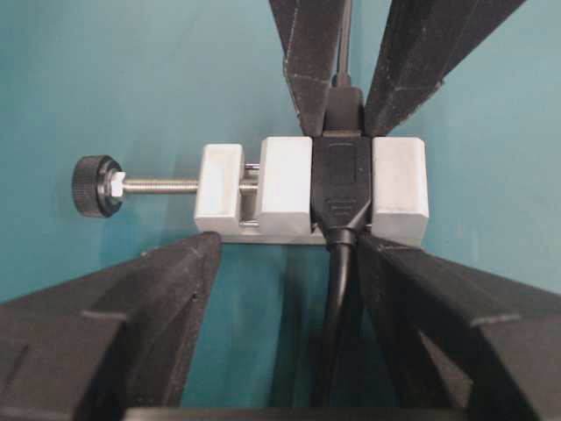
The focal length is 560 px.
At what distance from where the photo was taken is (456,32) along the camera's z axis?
120mm

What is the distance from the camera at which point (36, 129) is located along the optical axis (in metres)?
0.185

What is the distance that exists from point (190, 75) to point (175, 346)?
0.102 metres

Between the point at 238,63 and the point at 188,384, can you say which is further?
the point at 238,63

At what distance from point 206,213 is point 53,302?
7.8cm

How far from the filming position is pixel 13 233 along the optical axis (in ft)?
0.551

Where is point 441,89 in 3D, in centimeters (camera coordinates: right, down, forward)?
(5.3, -3.7, 17.7)

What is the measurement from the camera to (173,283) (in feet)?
0.338

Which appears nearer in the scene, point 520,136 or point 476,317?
point 476,317

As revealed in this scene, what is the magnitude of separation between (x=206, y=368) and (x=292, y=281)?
32mm

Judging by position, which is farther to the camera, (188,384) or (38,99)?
(38,99)

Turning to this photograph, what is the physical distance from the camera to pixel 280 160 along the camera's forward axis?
6.19 inches

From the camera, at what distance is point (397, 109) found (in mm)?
146

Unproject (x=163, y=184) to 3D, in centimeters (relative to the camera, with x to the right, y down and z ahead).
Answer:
(-3.1, -0.7, 15.8)

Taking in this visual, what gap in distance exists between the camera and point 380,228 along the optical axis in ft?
0.505

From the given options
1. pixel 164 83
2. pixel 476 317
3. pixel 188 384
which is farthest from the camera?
pixel 164 83

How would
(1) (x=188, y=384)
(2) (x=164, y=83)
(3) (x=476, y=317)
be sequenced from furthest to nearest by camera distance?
1. (2) (x=164, y=83)
2. (1) (x=188, y=384)
3. (3) (x=476, y=317)

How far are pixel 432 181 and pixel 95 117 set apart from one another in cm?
11.0

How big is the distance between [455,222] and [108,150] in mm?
108

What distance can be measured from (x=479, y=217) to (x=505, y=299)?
0.076 m

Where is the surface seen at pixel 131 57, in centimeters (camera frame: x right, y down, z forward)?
(-5.0, -5.3, 19.5)

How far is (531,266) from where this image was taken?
14.9cm

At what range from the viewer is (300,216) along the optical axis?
153mm
